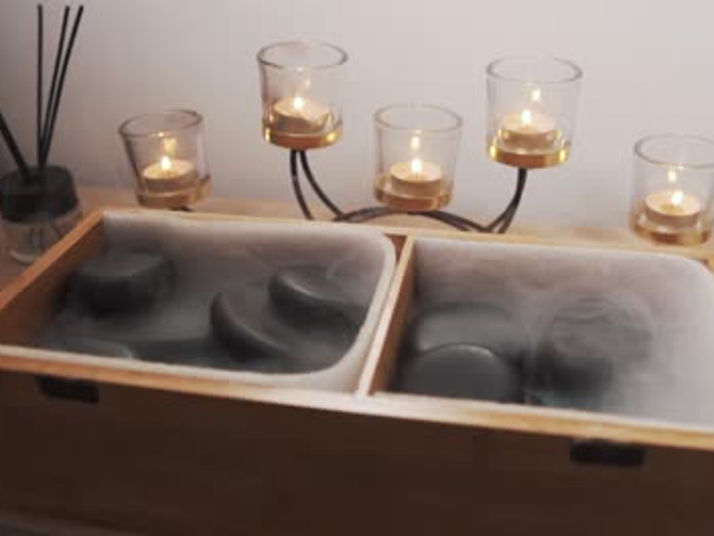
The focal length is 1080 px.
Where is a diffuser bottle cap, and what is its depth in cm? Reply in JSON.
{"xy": [35, 193], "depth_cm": 67.6}
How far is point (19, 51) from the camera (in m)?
0.780
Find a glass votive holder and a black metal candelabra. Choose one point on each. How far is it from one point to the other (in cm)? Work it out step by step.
Glass votive holder: at (532, 110), depth ≈ 64.4 cm
Black metal candelabra: at (384, 212), depth ≈ 72.0 cm
Offset across the image ≈ 10.6 cm
Depth offset = 72.0 − 64.4 = 7.6 cm
Distance = √(offset across the image² + depth offset²) = √(10.6² + 7.6²) = 13.0 cm
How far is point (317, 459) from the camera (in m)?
0.484
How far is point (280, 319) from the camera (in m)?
0.556
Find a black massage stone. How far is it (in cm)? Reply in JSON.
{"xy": [276, 331], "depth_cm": 54.6}
